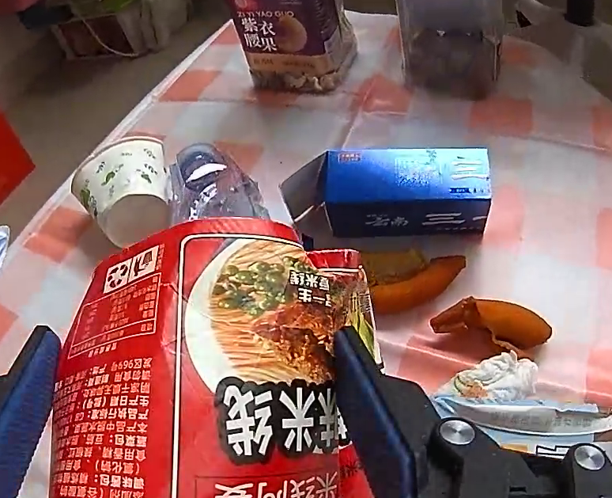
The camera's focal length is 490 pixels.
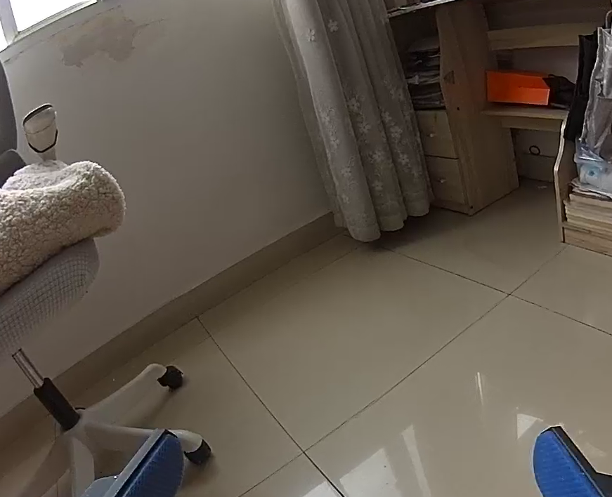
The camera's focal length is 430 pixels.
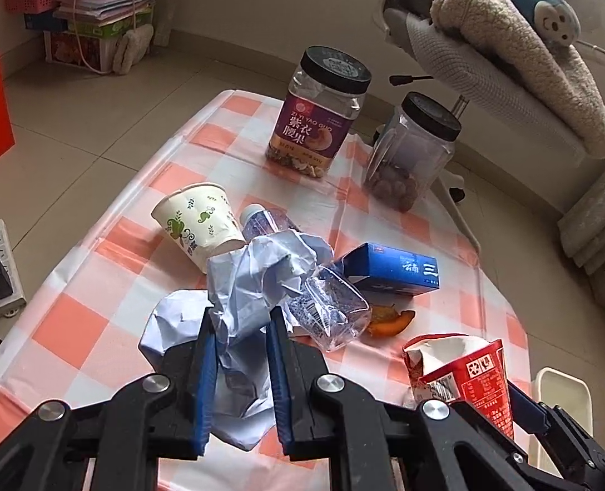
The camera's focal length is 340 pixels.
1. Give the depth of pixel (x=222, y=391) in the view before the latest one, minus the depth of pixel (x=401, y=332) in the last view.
24 inches.
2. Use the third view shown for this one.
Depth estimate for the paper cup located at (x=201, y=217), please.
Around 13 inches.
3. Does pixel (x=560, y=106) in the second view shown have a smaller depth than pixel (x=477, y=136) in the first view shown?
No.
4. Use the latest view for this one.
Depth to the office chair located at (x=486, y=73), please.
Around 18 inches.
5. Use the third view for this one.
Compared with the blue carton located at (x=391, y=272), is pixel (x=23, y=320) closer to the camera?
Yes.
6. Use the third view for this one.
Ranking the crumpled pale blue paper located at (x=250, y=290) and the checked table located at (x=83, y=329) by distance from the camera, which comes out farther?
The checked table.
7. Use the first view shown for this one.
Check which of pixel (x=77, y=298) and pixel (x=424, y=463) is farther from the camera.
Pixel (x=77, y=298).
